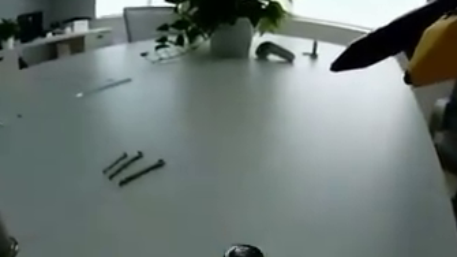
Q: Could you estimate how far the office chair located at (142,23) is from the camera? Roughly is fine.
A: 154 centimetres.
